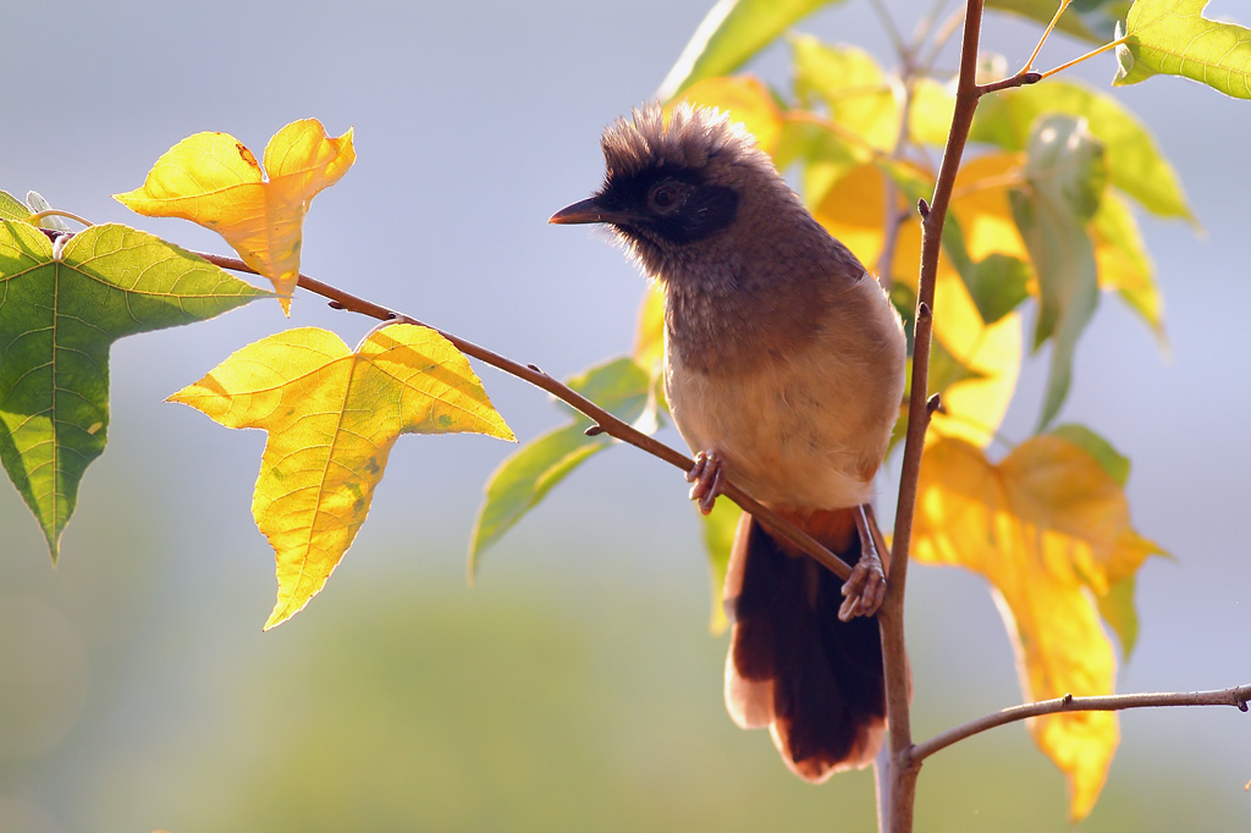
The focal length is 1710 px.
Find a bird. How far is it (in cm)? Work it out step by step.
Pixel: (770, 413)
Endpoints: (694, 108), (849, 768)
Size in the image = √((849 − 694)² + (768 − 108)²) = 678 px
True size ≈ 29.2 cm
Distance = focal length × true size ÷ size in the image = 1710 × 29.2 ÷ 678 = 73.6 cm
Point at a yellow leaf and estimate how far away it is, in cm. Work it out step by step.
Pixel: (1041, 574)
Endpoints: (974, 447), (1094, 803)
Size in the image = √((1094 − 974)² + (803 − 447)²) = 376 px
True size ≈ 14.4 cm
Distance = focal length × true size ÷ size in the image = 1710 × 14.4 ÷ 376 = 65.5 cm
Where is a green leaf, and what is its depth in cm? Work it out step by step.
Pixel: (1061, 241)
Endpoints: (1043, 425), (1061, 115)
Size in the image = √((1061 − 1043)² + (425 − 115)²) = 311 px
True size ≈ 11.8 cm
Distance = focal length × true size ÷ size in the image = 1710 × 11.8 ÷ 311 = 64.9 cm
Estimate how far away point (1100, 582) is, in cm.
64.3
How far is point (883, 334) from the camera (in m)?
0.696
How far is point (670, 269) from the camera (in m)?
0.767
